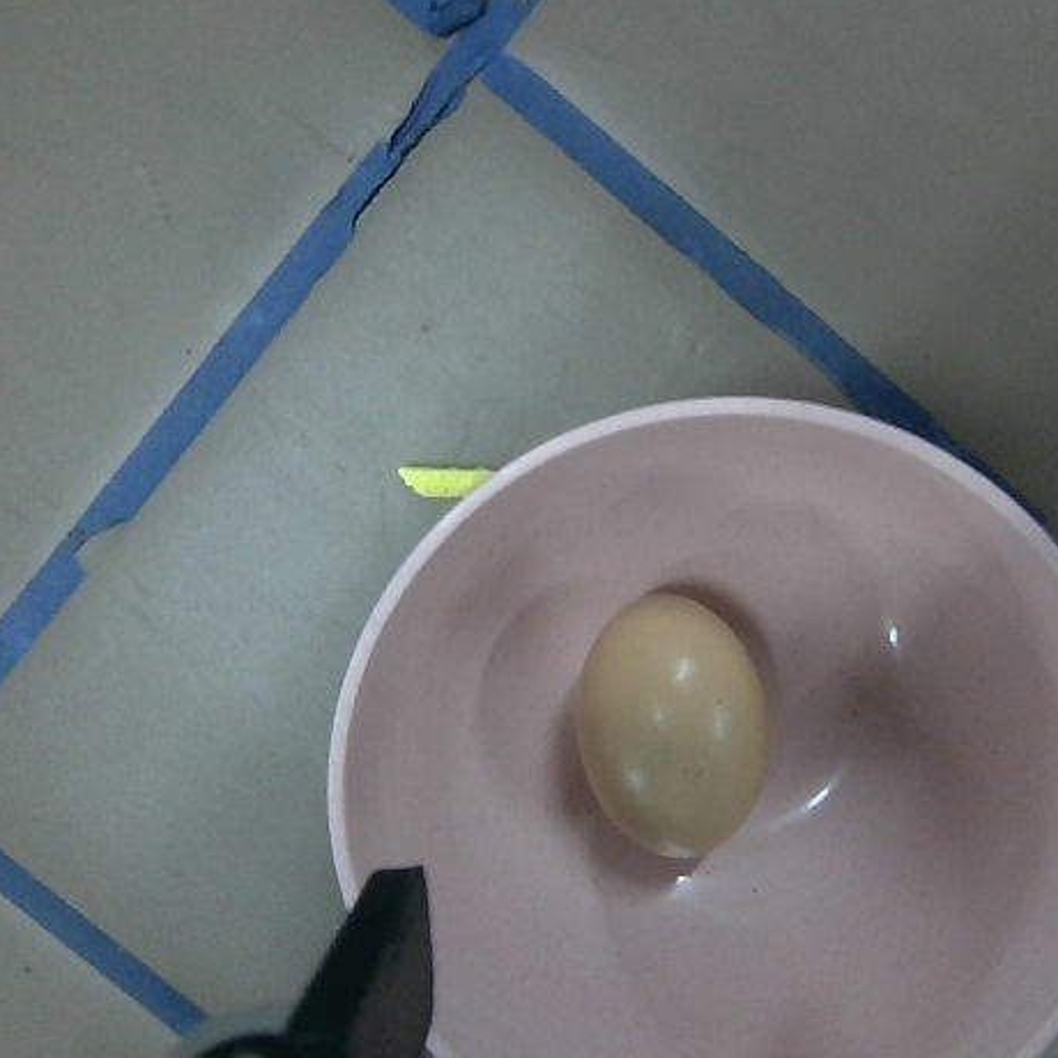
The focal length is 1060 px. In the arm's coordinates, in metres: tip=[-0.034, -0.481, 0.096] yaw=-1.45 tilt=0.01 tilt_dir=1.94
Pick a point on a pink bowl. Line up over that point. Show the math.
Pink bowl: at (891, 907)
Going straight down, the gripper lands at: (725, 745)
Gap right in the picture ≈ 0.037 m
Gap up in the picture ≈ -0.038 m
Picture right, in the arm's axes = (cos(yaw), sin(yaw)) = (cos(-1.45), sin(-1.45)) = (0.121, -0.993)
Picture up, in the arm's axes = (-sin(yaw), cos(yaw)) = (0.993, 0.121)
Move = gap right × picture right + gap up × picture up = 0.037 × (0.121, -0.993) + (-0.038) × (0.993, 0.121) = (-0.033, -0.041) m
Target = tip + move = (-0.034, -0.481) + (-0.033, -0.041) = (-0.067, -0.522) m
Length of the move = √((-0.033)² + (-0.041)²) = 0.053 m
Lined up to begin with (within 0.02 m)? 0.053 ≥ 0.02, so no
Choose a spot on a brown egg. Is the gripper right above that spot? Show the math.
Brown egg: at (670, 707)
Going straight down, the gripper lands at: (725, 745)
Gap right in the picture ≈ -0.011 m
Gap up in the picture ≈ 0.008 m
Picture right, in the arm's axes = (cos(yaw), sin(yaw)) = (cos(-1.45), sin(-1.45)) = (0.121, -0.993)
Picture up, in the arm's axes = (-sin(yaw), cos(yaw)) = (0.993, 0.121)
Move = gap right × picture right + gap up × picture up = -0.011 × (0.121, -0.993) + 0.008 × (0.993, 0.121) = (0.007, 0.012) m
Target = tip + move = (-0.034, -0.481) + (0.007, 0.012) = (-0.027, -0.469) m
Length of the move = √(0.007² + 0.012²) = 0.014 m
Lined up (within 0.02 m)? 0.014 < 0.02, so yes
